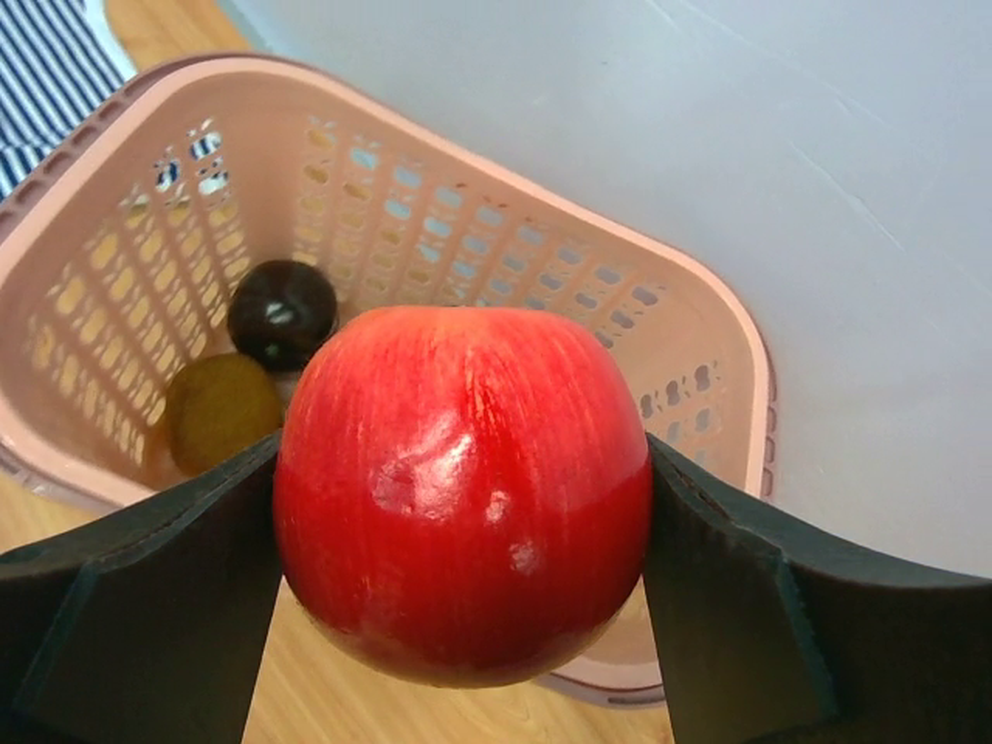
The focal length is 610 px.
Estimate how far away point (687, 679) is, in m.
0.105
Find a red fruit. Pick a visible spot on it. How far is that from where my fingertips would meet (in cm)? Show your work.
Where the fingertips would meet: pixel (465, 447), depth ≈ 14.9 cm
Red fruit: pixel (462, 471), depth ≈ 9.4 cm
Ahead = object depth - fingertip depth = 9.4 - 14.9 = -5.5 cm
Right of the fingertips ≈ 0.2 cm
Down from the fingertips ≈ -0.3 cm
Total distance = sqrt(ahead^2 + right^2 + down^2) = sqrt((-5.5)^2 + 0.2^2 + (-0.3)^2) = 5.5 cm
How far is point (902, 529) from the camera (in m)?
0.302
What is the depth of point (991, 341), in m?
0.229
